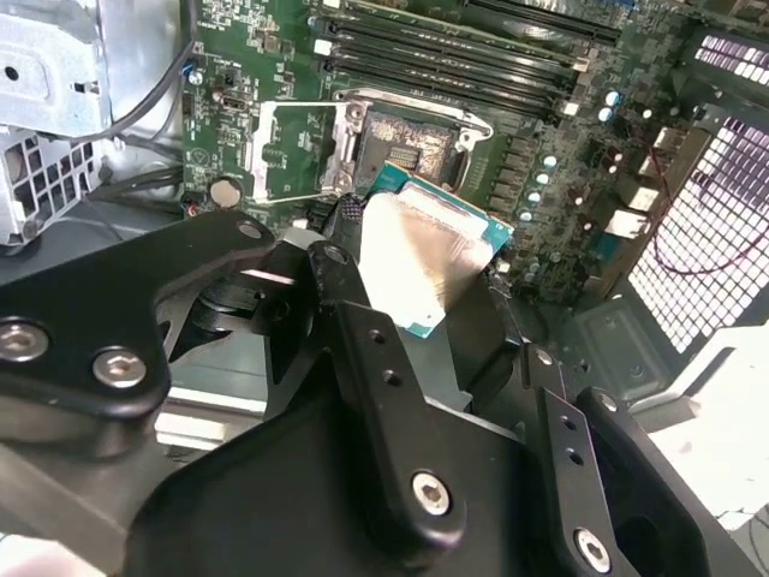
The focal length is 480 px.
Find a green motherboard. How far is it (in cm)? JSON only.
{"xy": [556, 93], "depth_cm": 28.2}
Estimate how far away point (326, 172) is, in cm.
32.0
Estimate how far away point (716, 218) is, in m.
0.251
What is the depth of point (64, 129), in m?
0.224
